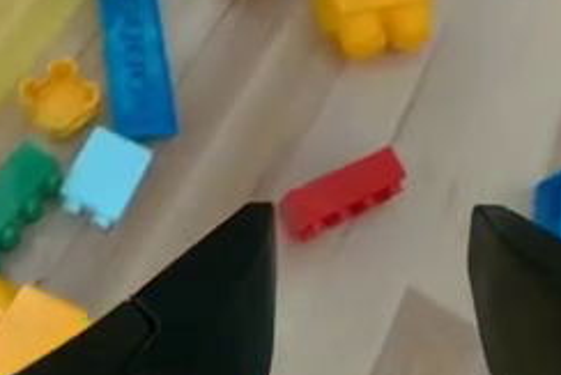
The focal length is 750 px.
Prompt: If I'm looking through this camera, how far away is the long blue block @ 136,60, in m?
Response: 0.40 meters.

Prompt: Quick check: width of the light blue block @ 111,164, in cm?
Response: 3 centimeters.

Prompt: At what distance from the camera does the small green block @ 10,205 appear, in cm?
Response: 34 centimeters.

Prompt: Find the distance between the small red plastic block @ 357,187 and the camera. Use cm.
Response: 39 centimeters.

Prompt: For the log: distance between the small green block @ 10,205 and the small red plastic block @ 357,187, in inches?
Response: 7 inches.

